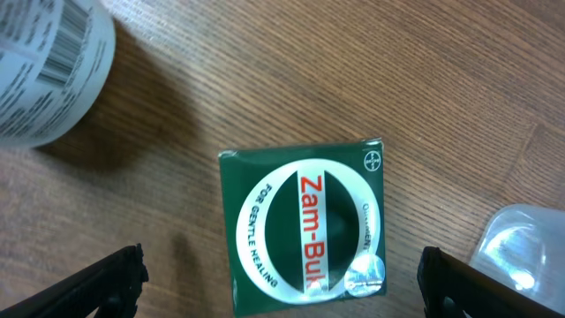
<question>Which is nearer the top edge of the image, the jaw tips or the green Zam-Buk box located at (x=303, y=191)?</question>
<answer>The green Zam-Buk box located at (x=303, y=191) is closer to the top edge than the jaw tips.</answer>
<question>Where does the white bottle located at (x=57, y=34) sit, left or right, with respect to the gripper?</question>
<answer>Hmm, left.</answer>
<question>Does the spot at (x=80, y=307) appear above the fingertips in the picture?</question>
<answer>No.</answer>
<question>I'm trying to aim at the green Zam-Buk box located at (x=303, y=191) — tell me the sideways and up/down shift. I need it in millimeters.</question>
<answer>8 mm to the right and 16 mm up to line up with the green Zam-Buk box.</answer>
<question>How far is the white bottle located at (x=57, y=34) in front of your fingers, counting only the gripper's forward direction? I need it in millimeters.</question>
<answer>About 15 mm.</answer>
